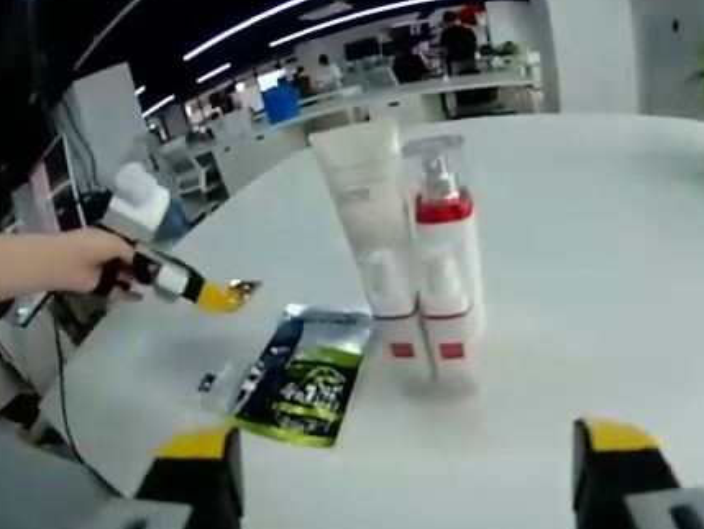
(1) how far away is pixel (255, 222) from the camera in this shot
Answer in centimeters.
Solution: 69.7 cm from the camera.
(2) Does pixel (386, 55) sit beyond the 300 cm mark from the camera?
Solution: yes
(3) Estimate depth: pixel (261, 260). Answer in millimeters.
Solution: It's 530 mm away.
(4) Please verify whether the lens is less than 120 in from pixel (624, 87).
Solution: yes
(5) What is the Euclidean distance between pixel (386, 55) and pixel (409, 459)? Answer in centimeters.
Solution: Just about 520.2 cm.
